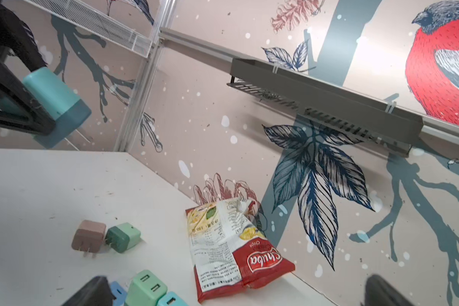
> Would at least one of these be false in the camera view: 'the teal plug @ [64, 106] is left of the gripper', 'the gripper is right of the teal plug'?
no
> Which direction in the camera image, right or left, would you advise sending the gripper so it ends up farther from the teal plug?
right
